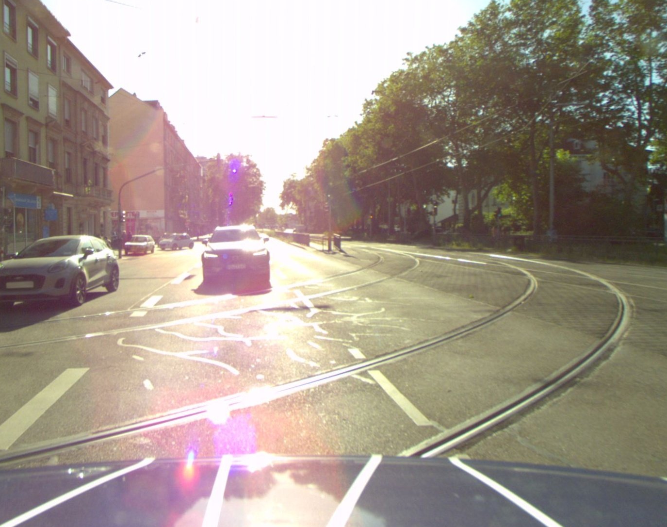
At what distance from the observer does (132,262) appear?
23822 millimetres

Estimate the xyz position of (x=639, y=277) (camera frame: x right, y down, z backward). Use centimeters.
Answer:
(798, 29, -1457)

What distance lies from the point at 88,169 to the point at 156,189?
32.0 meters

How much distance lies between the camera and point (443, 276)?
1391 centimetres

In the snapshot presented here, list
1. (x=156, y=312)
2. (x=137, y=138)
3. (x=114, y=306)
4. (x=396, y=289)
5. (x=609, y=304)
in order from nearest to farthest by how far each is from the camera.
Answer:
(x=156, y=312), (x=114, y=306), (x=609, y=304), (x=396, y=289), (x=137, y=138)

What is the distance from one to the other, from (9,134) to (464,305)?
70.4ft

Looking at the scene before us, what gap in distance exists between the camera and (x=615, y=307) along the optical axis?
944cm

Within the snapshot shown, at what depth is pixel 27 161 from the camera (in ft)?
65.2

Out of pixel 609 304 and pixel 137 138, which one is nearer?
pixel 609 304

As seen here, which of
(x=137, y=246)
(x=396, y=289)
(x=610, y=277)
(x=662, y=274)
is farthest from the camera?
(x=137, y=246)

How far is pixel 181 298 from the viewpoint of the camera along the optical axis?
1010 centimetres

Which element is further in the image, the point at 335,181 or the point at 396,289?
the point at 335,181

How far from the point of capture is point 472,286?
12.1m

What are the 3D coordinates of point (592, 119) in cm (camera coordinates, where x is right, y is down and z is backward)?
(1751, -1042, -3618)

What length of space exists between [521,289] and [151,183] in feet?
190

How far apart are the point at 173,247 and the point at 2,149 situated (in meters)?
21.6

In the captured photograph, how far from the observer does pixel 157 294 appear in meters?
10.8

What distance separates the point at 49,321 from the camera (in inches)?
288

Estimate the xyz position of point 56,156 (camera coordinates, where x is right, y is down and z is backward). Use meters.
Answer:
(-16.82, -6.48, -23.46)

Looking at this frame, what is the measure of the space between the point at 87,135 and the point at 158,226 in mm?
32572

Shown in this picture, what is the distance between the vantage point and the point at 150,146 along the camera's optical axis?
58659 mm

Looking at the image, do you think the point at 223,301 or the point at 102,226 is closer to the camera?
the point at 223,301

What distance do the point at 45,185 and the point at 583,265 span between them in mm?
25264
